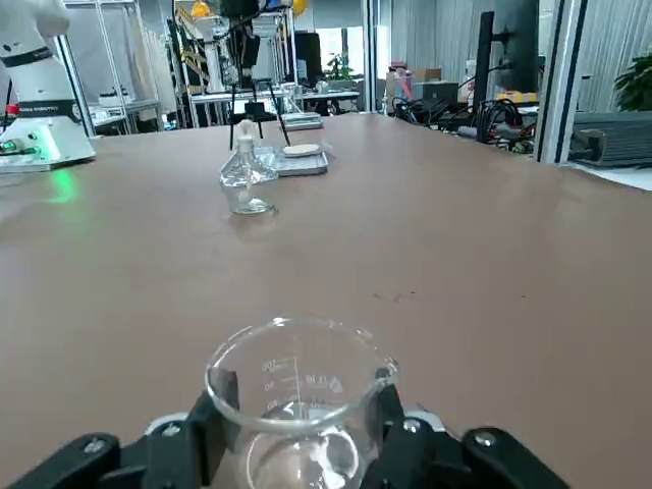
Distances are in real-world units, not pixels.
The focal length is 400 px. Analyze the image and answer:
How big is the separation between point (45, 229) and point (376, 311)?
1.537ft

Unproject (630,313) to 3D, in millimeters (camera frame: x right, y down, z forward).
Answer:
(209, 46, 270)

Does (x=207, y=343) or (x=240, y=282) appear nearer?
(x=207, y=343)

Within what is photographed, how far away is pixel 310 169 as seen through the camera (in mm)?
705

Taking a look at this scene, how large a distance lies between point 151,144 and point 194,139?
0.443ft

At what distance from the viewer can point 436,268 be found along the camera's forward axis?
349 mm

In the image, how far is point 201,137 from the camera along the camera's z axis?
1.362 metres

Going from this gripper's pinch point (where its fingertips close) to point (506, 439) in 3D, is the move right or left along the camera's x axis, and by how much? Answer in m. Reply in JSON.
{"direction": "right", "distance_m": 0.053}

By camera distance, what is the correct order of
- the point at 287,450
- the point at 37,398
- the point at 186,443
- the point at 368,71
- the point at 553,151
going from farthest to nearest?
the point at 368,71
the point at 553,151
the point at 37,398
the point at 287,450
the point at 186,443

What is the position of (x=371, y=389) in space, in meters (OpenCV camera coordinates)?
(0.015, 0.048, 0.132)

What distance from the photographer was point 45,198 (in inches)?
26.58

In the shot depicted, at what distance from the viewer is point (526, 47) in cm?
117.2

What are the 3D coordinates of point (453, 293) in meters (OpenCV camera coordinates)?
(0.099, 0.037, 0.307)

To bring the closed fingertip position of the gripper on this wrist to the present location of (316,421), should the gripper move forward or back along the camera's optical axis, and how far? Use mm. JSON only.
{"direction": "back", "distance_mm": 21}

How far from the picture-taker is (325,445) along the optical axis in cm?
15.7

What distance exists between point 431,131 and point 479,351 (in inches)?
38.64

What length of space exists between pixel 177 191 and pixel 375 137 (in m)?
0.600

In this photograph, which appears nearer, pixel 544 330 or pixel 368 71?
pixel 544 330

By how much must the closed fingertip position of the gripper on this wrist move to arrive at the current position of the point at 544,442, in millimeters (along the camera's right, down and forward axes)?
(109, 37, 26)

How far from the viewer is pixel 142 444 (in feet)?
0.350

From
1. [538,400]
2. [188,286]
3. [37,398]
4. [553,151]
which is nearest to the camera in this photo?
[538,400]

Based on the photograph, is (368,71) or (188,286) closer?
(188,286)

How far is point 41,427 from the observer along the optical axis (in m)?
0.205

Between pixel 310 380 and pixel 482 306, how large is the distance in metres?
0.163

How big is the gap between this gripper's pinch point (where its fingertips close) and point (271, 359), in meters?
0.032

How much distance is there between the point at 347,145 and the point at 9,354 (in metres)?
0.829

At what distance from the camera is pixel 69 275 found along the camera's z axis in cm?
37.6
